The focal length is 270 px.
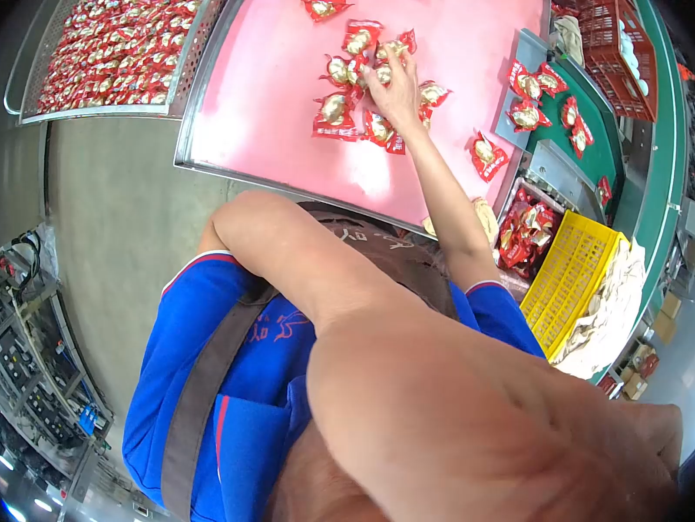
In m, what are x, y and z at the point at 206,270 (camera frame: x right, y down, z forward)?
(-0.123, 0.008, 0.211)

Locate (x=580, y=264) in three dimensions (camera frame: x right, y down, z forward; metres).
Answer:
(0.693, 0.007, 0.566)

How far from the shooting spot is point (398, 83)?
0.352 m

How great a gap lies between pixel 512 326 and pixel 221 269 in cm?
27.8

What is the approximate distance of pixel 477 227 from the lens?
1.167 ft

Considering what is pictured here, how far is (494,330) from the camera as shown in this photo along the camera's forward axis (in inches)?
8.53

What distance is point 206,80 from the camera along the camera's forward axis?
463mm

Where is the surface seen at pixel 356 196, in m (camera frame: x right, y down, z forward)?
(0.021, -0.151, 0.613)

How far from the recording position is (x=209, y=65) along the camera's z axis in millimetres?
447

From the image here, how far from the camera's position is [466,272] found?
1.122 feet

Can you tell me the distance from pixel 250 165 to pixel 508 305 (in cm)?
57.5

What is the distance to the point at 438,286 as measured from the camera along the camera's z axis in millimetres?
238

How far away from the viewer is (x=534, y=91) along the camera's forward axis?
16.94 inches

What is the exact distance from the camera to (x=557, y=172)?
52.2 cm
